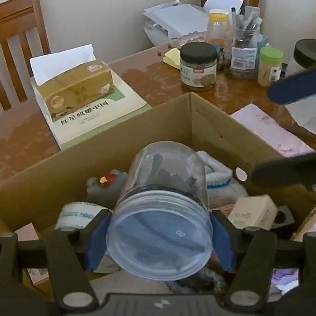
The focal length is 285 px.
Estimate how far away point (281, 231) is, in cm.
27.6
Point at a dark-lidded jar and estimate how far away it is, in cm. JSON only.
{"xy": [198, 66], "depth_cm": 50.6}
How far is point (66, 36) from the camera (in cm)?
114.5
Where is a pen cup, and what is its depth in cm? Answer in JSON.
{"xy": [245, 48], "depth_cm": 51.9}
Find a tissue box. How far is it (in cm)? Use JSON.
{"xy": [73, 82], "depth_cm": 45.8}
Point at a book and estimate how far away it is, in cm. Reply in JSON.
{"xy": [104, 117], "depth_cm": 47.2}
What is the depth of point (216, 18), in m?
0.622
